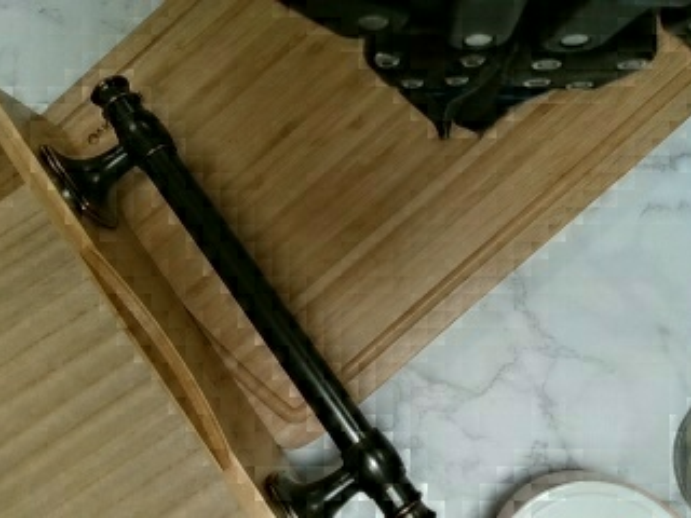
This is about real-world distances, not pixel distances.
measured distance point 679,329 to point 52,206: 38.6 cm
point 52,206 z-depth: 36.4 cm
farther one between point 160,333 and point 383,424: point 383,424
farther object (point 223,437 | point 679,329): point 679,329
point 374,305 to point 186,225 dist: 13.2 cm
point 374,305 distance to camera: 43.7 cm
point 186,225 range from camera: 38.9 cm
